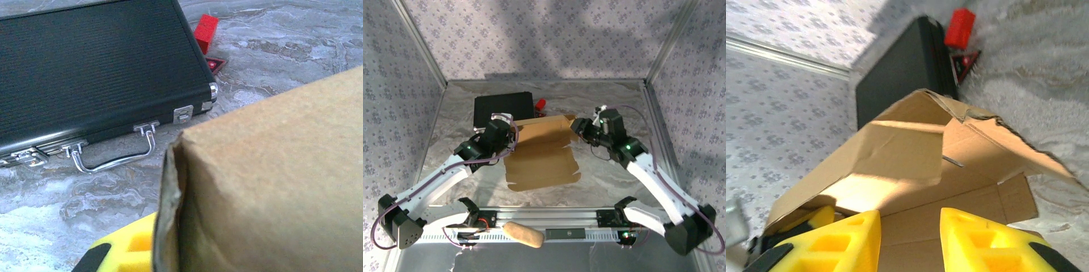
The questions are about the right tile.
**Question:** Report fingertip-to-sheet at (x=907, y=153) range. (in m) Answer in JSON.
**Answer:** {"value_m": 0.039}

